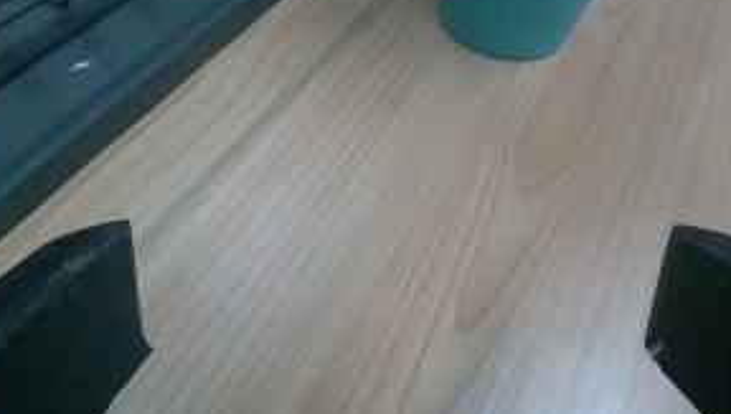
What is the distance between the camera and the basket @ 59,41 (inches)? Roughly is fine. 7 inches
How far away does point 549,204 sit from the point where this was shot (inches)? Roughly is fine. 8 inches
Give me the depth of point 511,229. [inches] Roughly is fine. 7 inches
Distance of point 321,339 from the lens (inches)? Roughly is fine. 6 inches
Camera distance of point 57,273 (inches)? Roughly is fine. 3 inches
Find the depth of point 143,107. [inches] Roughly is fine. 8 inches
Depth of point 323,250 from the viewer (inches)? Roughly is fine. 7 inches
